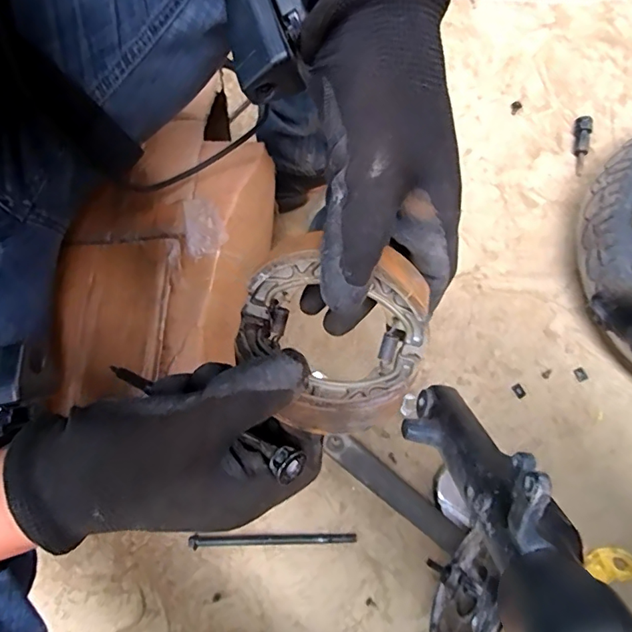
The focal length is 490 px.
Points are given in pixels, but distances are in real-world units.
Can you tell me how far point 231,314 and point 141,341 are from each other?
104 mm

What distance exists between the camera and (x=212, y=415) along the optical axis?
206 mm

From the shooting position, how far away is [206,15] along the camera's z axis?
31.7 centimetres

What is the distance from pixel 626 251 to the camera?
562 mm

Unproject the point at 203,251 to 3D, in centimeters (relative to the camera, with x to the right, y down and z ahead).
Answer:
(-9.8, -5.6, 42.4)

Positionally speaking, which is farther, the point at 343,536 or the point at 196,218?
the point at 343,536

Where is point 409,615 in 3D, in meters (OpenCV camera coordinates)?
(0.103, 0.331, 0.537)

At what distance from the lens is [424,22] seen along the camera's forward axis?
0.190m

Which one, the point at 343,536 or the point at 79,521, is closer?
the point at 79,521

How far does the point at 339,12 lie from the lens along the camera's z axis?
0.646 feet

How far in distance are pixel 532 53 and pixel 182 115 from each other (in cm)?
53.3

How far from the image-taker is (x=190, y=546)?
1.830 feet

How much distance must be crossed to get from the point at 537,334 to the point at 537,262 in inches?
3.75

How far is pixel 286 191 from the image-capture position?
61.4 cm

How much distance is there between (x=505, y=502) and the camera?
24.3 cm

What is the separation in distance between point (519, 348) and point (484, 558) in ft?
0.870

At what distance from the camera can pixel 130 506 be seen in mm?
203

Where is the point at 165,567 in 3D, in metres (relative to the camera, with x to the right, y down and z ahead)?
(-0.173, 0.289, 0.558)

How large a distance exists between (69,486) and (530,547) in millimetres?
199

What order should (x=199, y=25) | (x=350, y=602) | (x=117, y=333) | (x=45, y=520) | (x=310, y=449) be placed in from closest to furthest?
1. (x=45, y=520)
2. (x=310, y=449)
3. (x=199, y=25)
4. (x=117, y=333)
5. (x=350, y=602)

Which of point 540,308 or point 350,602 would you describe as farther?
point 540,308

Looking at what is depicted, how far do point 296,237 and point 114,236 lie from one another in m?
0.280

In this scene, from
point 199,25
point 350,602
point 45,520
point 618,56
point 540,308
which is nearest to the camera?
point 45,520
